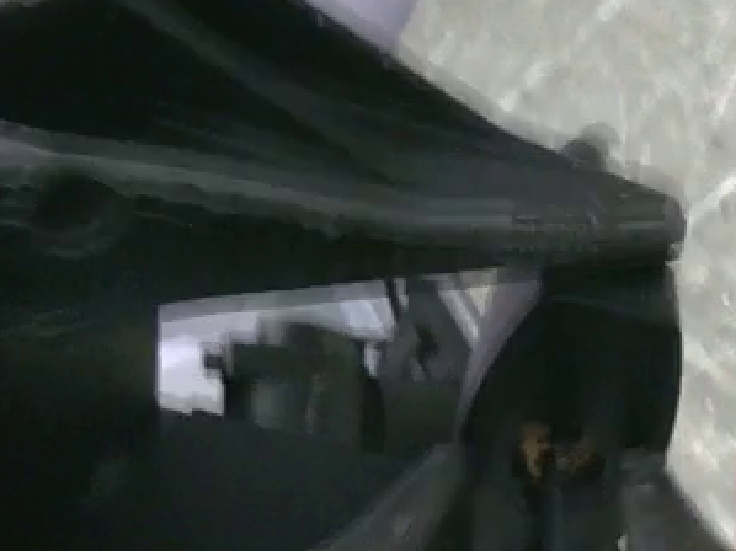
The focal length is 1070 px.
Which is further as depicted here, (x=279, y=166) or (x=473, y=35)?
(x=473, y=35)

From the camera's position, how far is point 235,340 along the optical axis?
0.487m

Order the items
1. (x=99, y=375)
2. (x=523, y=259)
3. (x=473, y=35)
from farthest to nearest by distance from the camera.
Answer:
1. (x=473, y=35)
2. (x=99, y=375)
3. (x=523, y=259)

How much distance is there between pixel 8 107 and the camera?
0.128 metres

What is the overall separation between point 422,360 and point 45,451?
44.4 centimetres

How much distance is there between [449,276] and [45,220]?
4.5 cm

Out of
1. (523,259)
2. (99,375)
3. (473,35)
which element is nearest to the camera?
(523,259)

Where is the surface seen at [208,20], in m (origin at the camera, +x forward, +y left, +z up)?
(0.150, 0.020, 0.033)

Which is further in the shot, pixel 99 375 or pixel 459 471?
pixel 99 375

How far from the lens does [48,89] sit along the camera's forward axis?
133 millimetres

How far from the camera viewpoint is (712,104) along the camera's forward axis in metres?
0.453

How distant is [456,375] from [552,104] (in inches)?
5.96

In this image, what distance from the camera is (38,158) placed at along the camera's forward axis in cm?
10.7

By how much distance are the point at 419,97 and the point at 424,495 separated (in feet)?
0.181

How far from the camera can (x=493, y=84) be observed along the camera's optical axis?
611 millimetres

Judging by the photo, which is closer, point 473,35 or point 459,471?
point 459,471

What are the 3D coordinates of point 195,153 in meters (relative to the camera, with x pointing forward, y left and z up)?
(0.131, 0.019, 0.014)

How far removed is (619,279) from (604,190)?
0.044 ft

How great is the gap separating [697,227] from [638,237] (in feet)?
1.085

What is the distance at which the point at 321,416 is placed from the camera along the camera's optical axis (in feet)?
1.592

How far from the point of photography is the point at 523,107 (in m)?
0.583

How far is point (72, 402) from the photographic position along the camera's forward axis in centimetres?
17.1

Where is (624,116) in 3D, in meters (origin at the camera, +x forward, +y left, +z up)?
(0.505, -0.123, 0.077)
